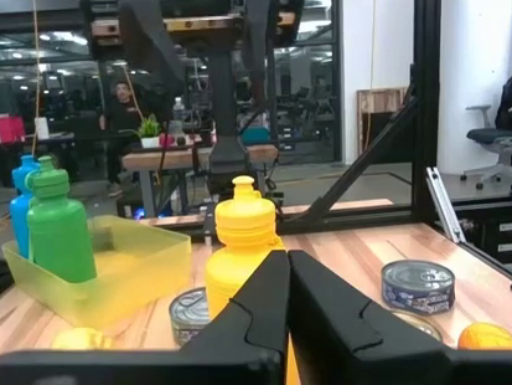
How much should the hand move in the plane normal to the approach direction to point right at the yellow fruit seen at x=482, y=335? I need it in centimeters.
right 19.1 centimeters; down 18.1 centimeters

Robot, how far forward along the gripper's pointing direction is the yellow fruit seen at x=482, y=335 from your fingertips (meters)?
0.196 meters

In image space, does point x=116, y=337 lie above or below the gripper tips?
below

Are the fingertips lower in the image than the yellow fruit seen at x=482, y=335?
no

